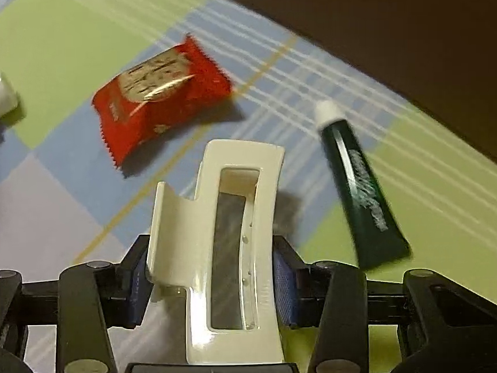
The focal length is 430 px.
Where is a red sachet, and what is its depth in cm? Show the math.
Position in the image: (162, 91)
Edge pixels: (101, 131), (212, 61)
Apparent size = √((212 - 101)² + (131 - 61)²) = 131 px
Real size ≈ 6.5 cm
Distance from the camera = focal length · real size / apparent size = 430 · 6.5 / 131 = 21.3 cm
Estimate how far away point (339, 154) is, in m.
0.188
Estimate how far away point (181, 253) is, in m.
0.122
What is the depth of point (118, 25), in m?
0.273
